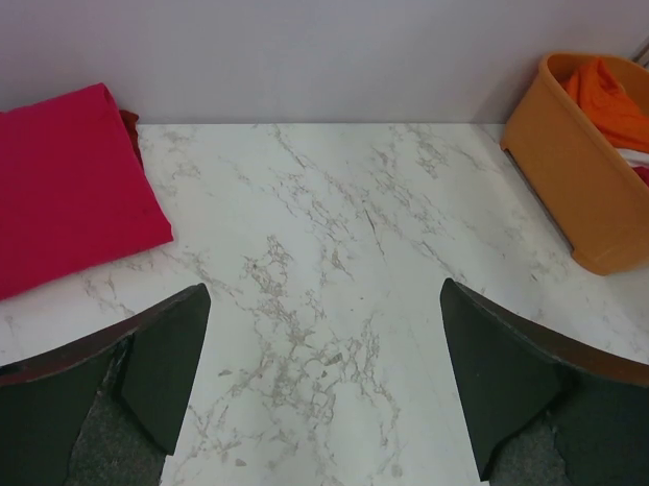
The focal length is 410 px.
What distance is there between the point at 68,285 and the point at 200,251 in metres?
0.151

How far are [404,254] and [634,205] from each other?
1.048 feet

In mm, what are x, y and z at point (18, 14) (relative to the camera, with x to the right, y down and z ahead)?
(-340, -254, 452)

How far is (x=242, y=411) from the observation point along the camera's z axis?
1.417 ft

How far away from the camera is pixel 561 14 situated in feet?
2.092

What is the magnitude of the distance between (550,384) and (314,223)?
1.696ft

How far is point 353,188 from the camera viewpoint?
0.643m

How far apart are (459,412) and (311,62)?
0.516 metres

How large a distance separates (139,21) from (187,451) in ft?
1.603

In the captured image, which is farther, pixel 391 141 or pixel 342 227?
pixel 391 141

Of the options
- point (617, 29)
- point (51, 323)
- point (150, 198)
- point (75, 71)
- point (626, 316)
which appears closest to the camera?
point (51, 323)

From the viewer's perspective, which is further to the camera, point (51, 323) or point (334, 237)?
point (334, 237)

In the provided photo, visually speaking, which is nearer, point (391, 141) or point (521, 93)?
point (391, 141)

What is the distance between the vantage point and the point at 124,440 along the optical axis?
8.8cm

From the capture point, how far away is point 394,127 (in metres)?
0.748

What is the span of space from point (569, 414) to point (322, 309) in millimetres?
452

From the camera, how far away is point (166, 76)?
560mm

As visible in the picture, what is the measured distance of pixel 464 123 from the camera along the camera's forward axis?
807mm

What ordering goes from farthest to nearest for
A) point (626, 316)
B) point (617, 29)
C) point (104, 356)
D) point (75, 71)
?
1. point (617, 29)
2. point (626, 316)
3. point (75, 71)
4. point (104, 356)

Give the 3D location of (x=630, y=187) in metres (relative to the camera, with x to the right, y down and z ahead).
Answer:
(0.420, -0.077, 0.552)

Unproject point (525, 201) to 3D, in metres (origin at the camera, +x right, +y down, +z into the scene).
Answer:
(0.357, -0.073, 0.721)

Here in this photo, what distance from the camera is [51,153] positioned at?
18.57 inches

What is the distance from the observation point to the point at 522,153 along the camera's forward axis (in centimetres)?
73.6
